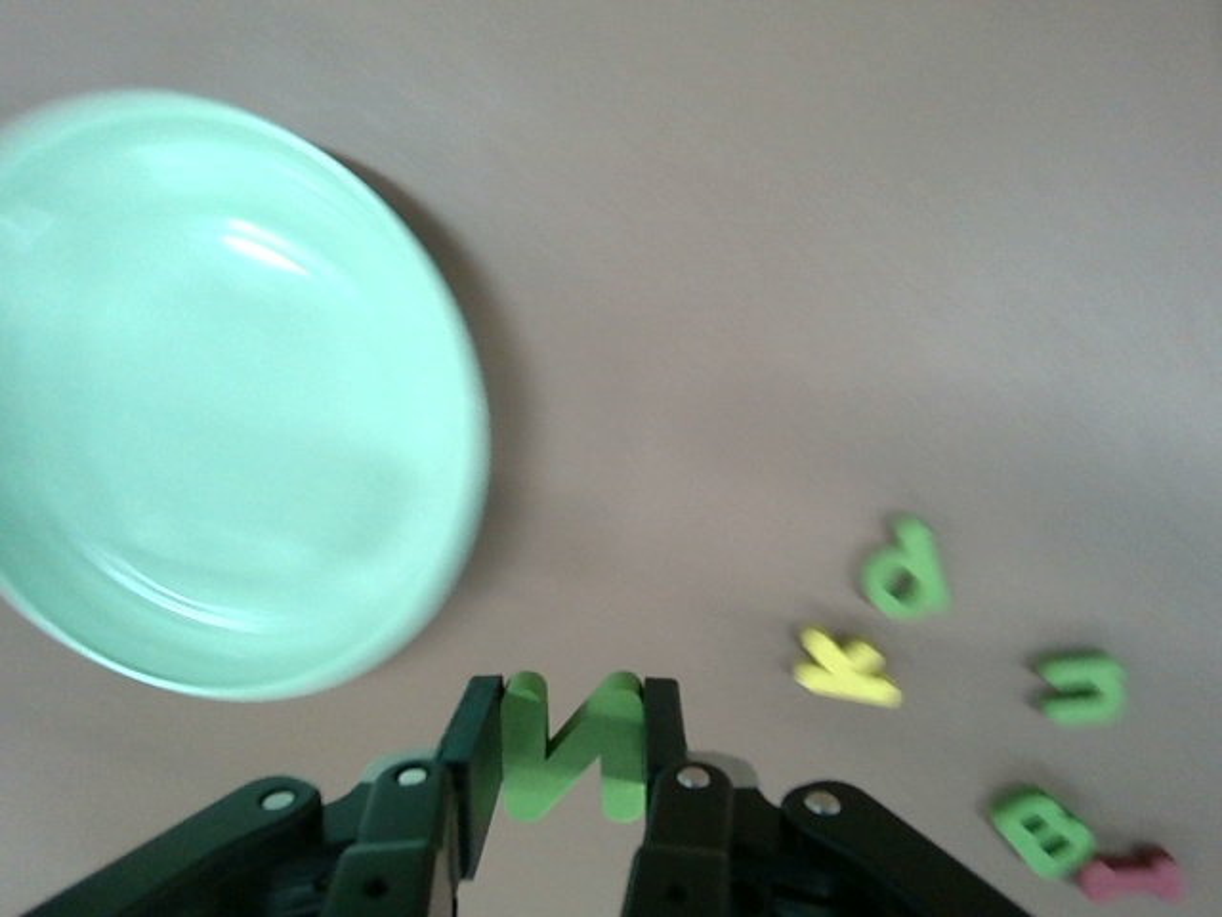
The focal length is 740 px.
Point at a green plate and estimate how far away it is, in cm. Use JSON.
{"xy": [243, 411], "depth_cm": 26.2}
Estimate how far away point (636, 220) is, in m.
0.240
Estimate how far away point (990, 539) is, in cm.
25.2
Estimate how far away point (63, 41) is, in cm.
24.6
